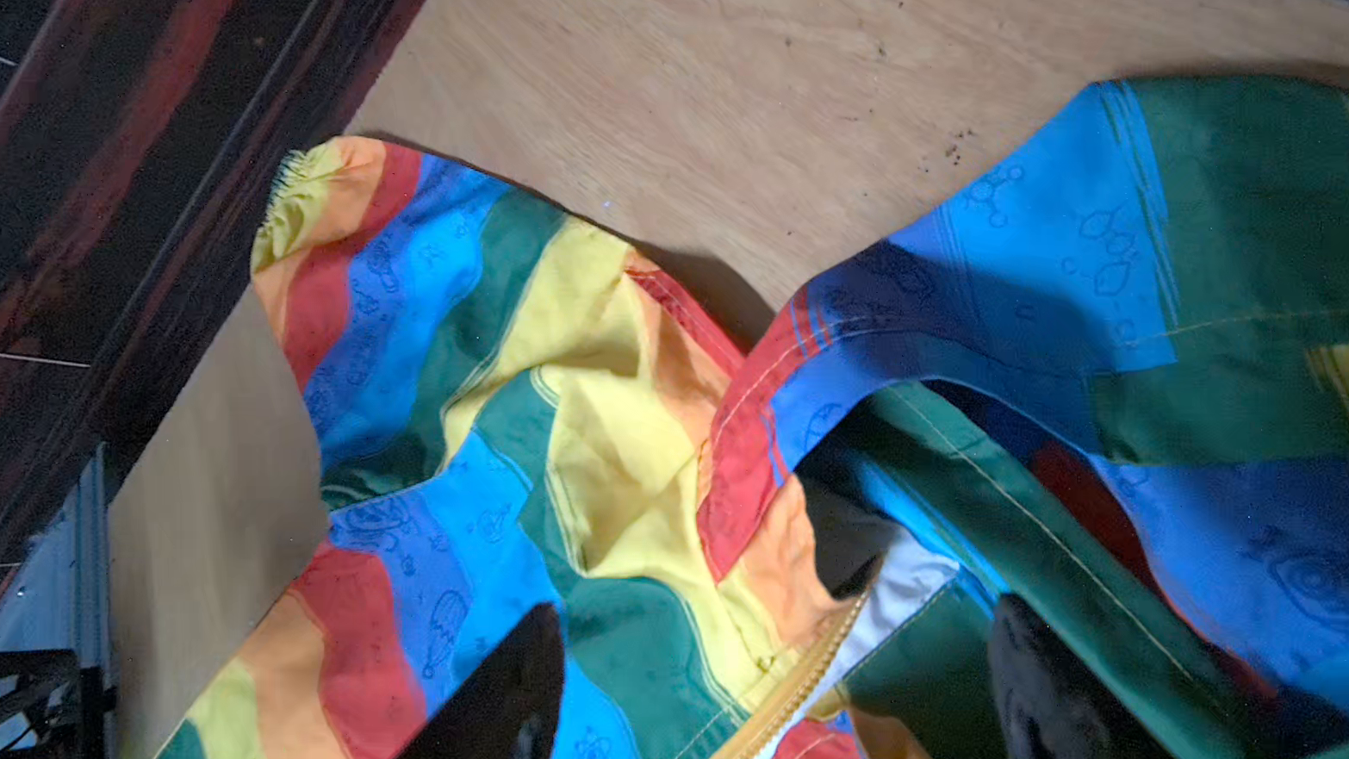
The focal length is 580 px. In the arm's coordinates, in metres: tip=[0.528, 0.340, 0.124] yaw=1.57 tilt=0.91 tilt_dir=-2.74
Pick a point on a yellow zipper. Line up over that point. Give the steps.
Yellow zipper: at (761, 728)
Going straight down, the gripper lands at: (886, 586)
Error right in the picture: about -0.047 m
Error up in the picture: about -0.042 m
Picture right, in the arm's axes = (cos(yaw), sin(yaw)) = (cos(1.57), sin(1.57)) = (0.001, 1.000)
Picture up, in the arm's axes = (-sin(yaw), cos(yaw)) = (-1.000, 0.001)
Move = error right * picture right + error up * picture up = -0.047 * (0.001, 1.000) + (-0.042) * (-1.000, 0.001) = (0.042, -0.047) m
New position = tip + move = (0.528, 0.340) + (0.042, -0.047) = (0.570, 0.293) m
Length of the move = sqrt(0.042^2 + (-0.047)^2) = 0.063 m
Lined up before the move (within 0.02 m)? 0.063 >= 0.02, so no
